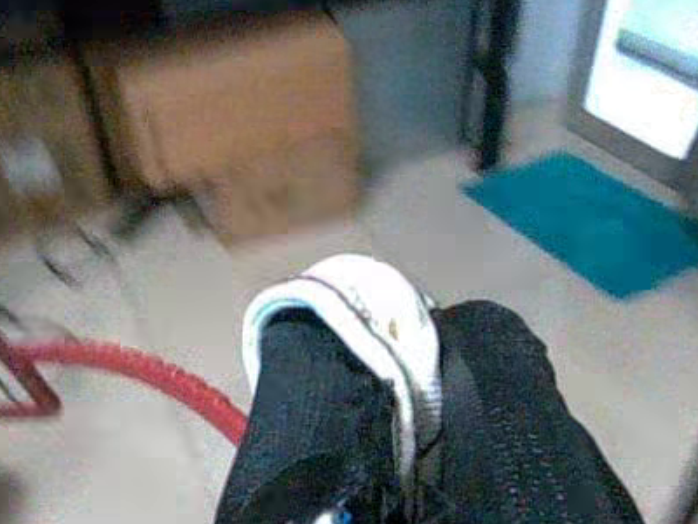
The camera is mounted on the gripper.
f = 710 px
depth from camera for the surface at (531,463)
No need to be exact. 6 centimeters
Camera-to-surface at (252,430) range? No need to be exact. 7 centimeters
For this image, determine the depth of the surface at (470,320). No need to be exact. 8 centimeters
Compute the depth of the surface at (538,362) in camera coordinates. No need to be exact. 8 centimeters
